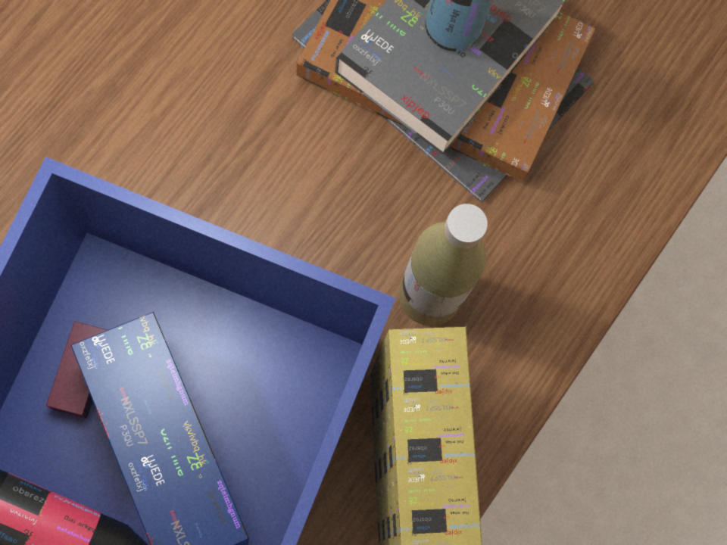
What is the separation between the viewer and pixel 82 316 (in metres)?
1.06

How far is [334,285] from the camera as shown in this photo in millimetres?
911

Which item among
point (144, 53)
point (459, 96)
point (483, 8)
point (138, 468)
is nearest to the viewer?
point (138, 468)

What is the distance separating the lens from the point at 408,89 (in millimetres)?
1061

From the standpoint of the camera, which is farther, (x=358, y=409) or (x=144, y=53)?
(x=144, y=53)

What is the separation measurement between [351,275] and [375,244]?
1.51 inches

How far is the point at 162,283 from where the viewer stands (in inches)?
42.25

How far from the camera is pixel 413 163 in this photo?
1122mm

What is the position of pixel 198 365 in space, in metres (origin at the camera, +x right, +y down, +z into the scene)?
(-0.150, 0.084, 1.056)

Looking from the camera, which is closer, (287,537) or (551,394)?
(287,537)

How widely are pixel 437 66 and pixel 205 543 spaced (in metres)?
0.47

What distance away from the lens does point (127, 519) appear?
1018 mm

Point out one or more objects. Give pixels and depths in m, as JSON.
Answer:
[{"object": "bottle", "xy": [444, 266], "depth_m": 0.924}]

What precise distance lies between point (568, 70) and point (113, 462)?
56.0 centimetres

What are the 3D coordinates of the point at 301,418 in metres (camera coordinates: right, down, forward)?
(-0.057, 0.133, 1.050)

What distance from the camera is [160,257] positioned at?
1.06 metres

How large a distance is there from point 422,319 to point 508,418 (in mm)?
121

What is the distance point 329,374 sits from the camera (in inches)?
41.81
